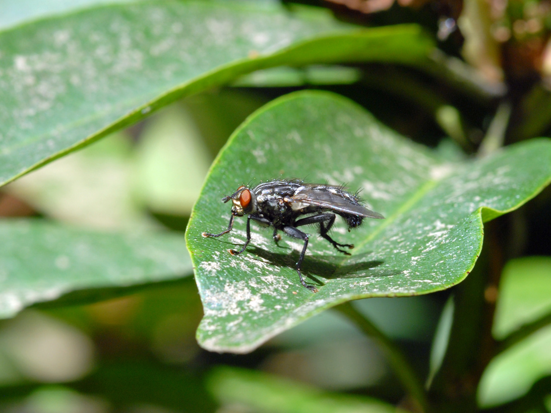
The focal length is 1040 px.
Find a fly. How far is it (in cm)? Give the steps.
Location: (296, 212)
Opposite edges: (201, 233), (383, 217)
Apparent size = √((383 - 201)² + (233 - 217)²) = 183 px
True size ≈ 1.3 cm
Depth = focal length × true size / apparent size = 1040 × 1.3 / 183 = 7.4 cm
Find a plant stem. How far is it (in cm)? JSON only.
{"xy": [391, 357], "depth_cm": 8.0}
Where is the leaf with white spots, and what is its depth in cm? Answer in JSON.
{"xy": [382, 247], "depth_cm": 6.7}
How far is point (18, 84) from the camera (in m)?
0.076
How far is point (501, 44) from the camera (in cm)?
8.5
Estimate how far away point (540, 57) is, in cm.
8.4
